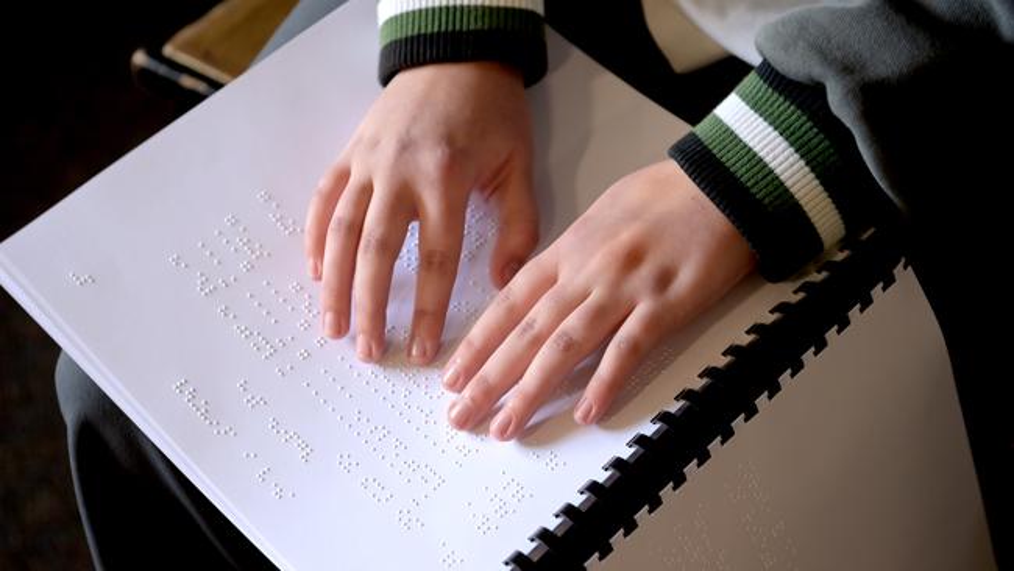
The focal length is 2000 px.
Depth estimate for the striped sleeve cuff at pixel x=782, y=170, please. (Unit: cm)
Its depth is about 91.7 cm.
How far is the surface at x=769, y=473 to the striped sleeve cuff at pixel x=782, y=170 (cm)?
Approximately 14.9 cm.
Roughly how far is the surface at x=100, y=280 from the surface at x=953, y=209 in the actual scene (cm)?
Looks like 40.3 cm.
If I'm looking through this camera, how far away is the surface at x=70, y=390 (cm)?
It's 101.2 cm away.
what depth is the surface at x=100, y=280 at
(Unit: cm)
Depth: 95.2 cm.
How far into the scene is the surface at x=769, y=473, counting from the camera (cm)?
Around 85.1 cm.
